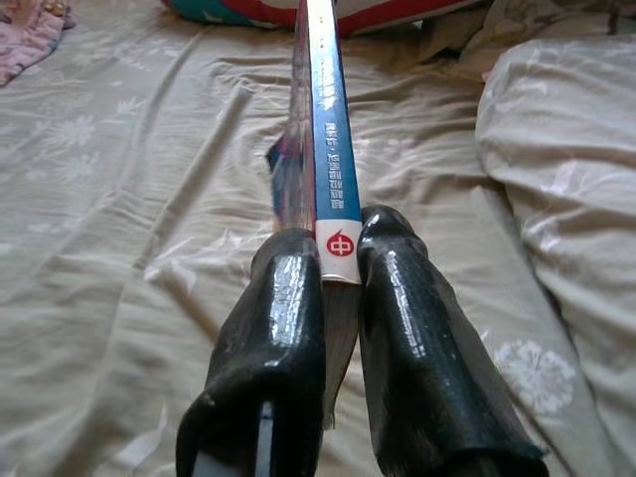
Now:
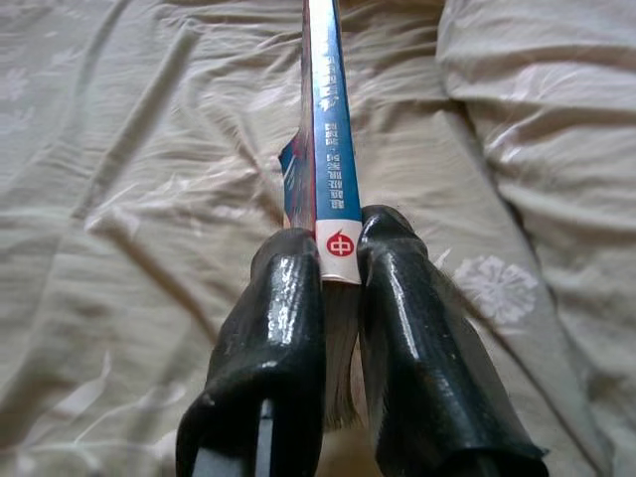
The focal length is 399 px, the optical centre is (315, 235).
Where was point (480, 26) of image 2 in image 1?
[521, 114]
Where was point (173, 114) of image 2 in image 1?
[226, 170]
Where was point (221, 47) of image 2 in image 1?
[271, 107]
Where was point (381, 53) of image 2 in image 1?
[421, 124]
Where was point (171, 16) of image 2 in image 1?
[226, 73]
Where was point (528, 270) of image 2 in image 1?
[565, 359]
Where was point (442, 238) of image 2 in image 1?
[481, 319]
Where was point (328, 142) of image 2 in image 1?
moved
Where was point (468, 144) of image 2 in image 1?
[506, 223]
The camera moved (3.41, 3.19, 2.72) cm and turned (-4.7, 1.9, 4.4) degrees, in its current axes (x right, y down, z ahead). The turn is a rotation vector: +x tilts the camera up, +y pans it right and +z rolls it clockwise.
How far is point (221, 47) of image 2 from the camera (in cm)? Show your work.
Match in image 1: (271, 107)
Lens distortion: small
Without the rotation = (271, 107) rotated by (4.7, -1.9, -4.4) degrees = (245, 74)
Shift in y = 74 − 47 = 27 px
Pixels from centre = 74 − 235 = -161 px
Depth = (focal length × move down − pixels from centre × move ahead) ÷ shift = (399 × 3.19 − (-161) × 2.72) ÷ 27 = (1272.81 − (-437.92)) ÷ 27 = 1710.73 ÷ 27 = 63.4 cm
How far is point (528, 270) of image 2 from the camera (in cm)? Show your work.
Match in image 1: (565, 359)
Lens distortion: small
Without the rotation = (565, 359) rotated by (4.7, -1.9, -4.4) degrees = (549, 304)
Shift in y = 304 − 270 = 34 px
Pixels from centre = 304 − 235 = 69 px
Depth = (focal length × move down − pixels from centre × move ahead) ÷ shift = (399 × 3.19 − 69 × 2.72) ÷ 34 = (1272.81 − 187.68) ÷ 34 = 1085.13 ÷ 34 = 31.9 cm
